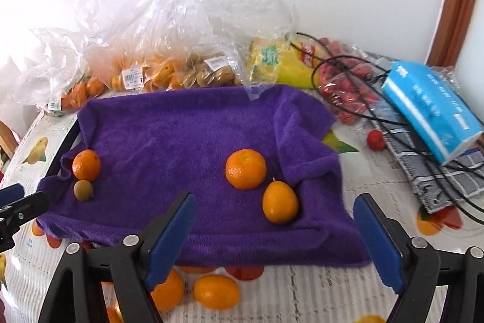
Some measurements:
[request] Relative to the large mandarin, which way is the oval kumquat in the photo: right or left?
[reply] Right
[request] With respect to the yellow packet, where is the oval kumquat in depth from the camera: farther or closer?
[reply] Closer
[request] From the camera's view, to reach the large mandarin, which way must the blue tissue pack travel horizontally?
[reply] Left
